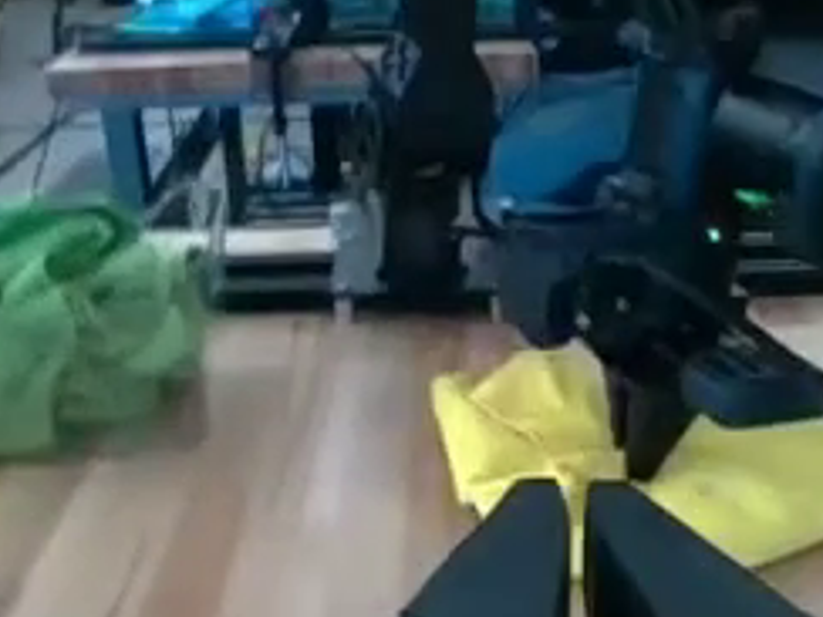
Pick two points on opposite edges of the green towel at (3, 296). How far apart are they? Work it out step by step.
Physical size ≈ 13.2 cm
Endpoints: (3, 210), (3, 453)
Apparent size = 453 - 210 = 243 px
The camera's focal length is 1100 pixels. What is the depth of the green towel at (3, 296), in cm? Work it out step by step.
Depth = focal length * physical size / apparent size = 1100 * 13.2 / 243 = 59.8 cm
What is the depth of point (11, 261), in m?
0.579
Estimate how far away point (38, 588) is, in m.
0.494
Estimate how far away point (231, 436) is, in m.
0.619
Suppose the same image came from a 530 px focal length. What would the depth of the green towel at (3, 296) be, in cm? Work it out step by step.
Depth = focal length * physical size / apparent size = 530 * 13.2 / 243 = 28.8 cm
